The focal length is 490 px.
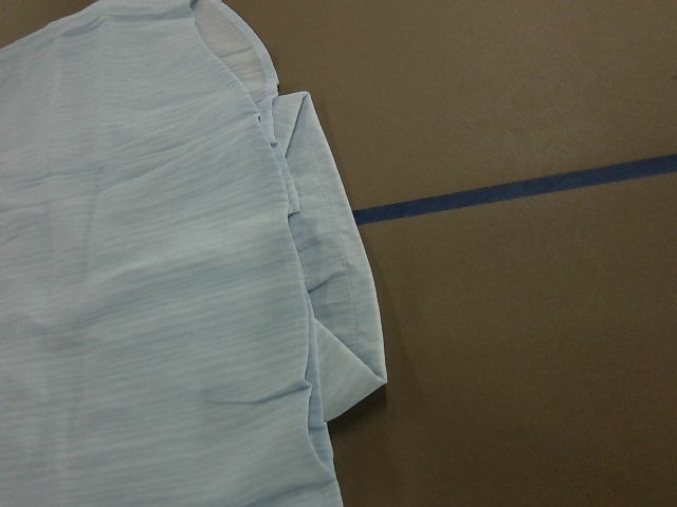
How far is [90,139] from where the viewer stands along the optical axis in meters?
0.379

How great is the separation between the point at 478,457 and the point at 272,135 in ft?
0.749

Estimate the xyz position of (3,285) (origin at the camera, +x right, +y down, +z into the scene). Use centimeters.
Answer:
(-23.5, 2.4, 34.1)

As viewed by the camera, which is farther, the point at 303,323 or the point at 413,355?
the point at 303,323

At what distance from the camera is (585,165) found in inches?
10.18

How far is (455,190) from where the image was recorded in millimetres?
273

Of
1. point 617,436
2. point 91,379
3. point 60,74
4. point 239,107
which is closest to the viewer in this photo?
point 617,436

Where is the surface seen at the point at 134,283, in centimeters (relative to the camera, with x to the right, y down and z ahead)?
(-12.9, 2.0, 30.9)

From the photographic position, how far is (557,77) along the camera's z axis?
11.16 inches

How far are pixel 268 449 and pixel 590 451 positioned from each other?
0.150 m

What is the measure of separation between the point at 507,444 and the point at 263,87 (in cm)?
27.3

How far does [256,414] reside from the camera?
25.7 cm

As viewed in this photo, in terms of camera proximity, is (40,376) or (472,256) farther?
(40,376)

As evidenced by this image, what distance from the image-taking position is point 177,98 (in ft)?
1.210

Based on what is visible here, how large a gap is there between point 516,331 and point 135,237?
0.796 feet

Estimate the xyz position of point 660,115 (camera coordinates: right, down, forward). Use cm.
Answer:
(17.0, -7.2, 25.8)

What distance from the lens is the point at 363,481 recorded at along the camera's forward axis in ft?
0.759

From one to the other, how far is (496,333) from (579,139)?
117mm

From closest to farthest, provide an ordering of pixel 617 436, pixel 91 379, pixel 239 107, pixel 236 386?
pixel 617 436 → pixel 236 386 → pixel 91 379 → pixel 239 107

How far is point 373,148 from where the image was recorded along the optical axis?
30.0 cm

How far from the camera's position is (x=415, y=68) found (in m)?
0.316

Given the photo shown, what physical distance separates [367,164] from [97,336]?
198 millimetres

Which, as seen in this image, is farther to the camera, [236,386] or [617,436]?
[236,386]
